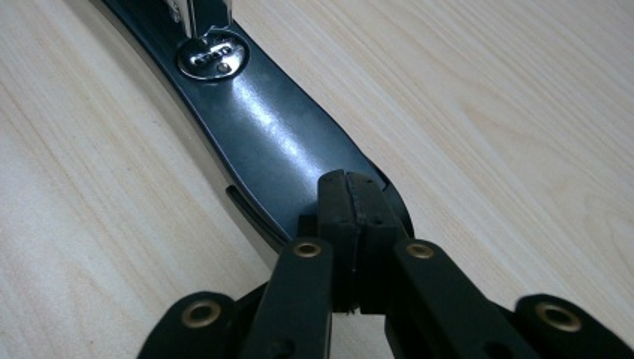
Input: I'd like the distance from the camera to the spot seen at x=271, y=126. Round it.
Output: 12 cm
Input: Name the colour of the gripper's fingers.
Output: Black
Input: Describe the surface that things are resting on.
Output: A light wood-grain tabletop
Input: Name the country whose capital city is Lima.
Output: Peru
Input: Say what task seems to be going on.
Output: Gripping or handling a stapler-like object
